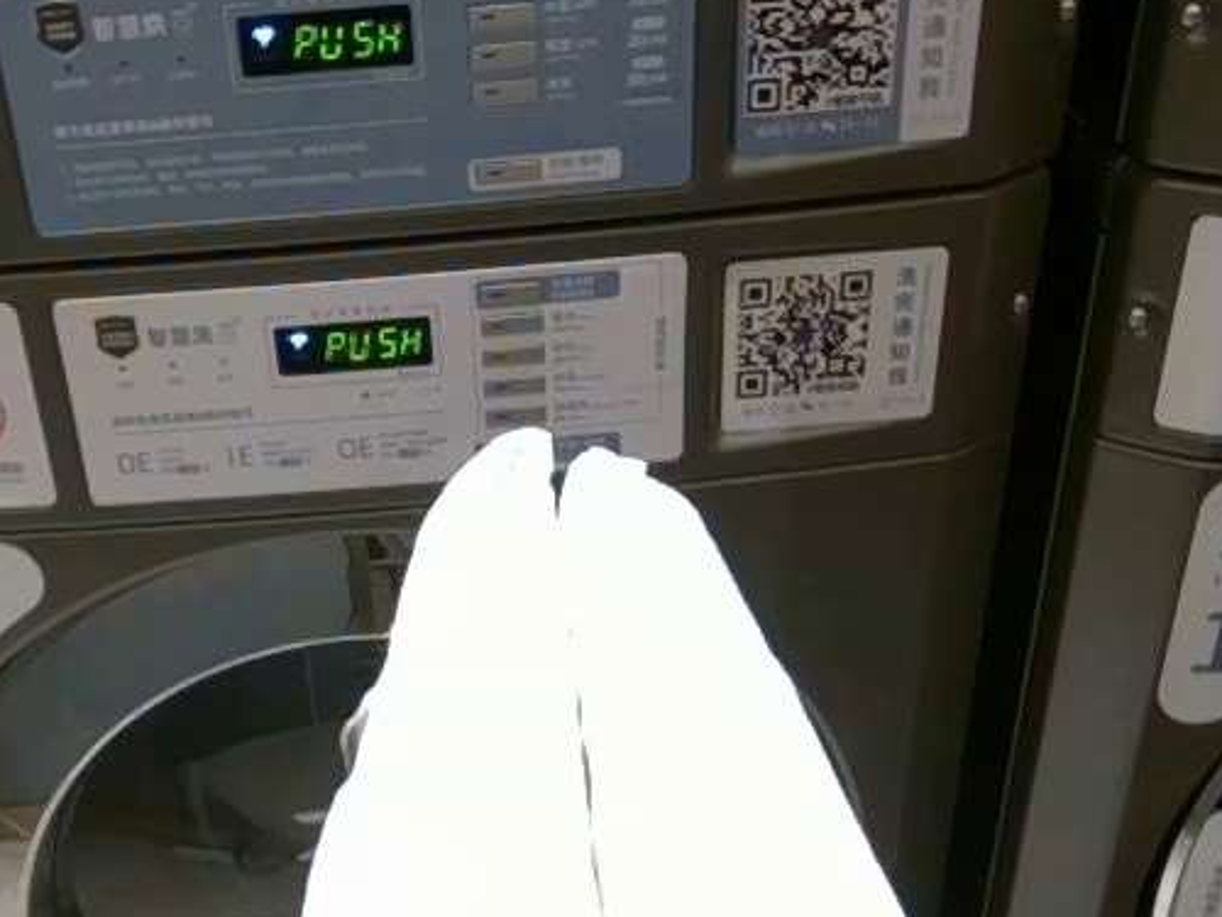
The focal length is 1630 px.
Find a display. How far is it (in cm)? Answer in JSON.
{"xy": [304, 42], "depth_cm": 65.2}
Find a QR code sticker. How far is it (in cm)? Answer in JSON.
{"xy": [827, 6], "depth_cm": 65.7}
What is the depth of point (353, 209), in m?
0.693
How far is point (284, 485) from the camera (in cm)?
76.9
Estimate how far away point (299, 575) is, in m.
0.806
